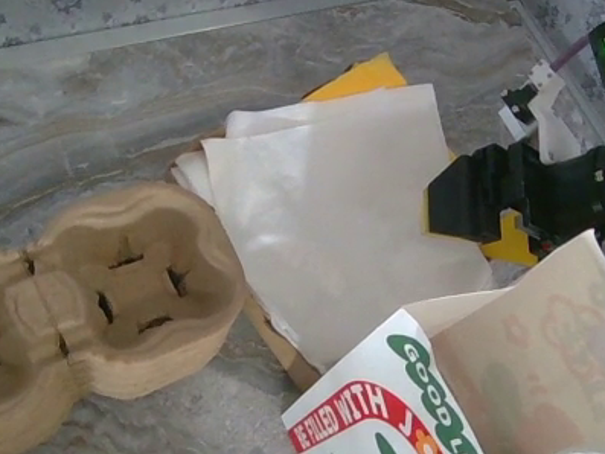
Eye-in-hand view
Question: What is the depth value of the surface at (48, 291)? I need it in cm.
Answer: 33.1 centimeters.

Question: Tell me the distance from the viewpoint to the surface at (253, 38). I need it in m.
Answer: 0.617 meters.

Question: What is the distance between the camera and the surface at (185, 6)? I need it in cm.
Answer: 62.3 centimeters.

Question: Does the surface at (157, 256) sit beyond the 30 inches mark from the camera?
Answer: No.

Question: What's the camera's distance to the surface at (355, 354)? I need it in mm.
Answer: 283 millimeters.

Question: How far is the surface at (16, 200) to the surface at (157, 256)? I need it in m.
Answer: 0.166 meters.

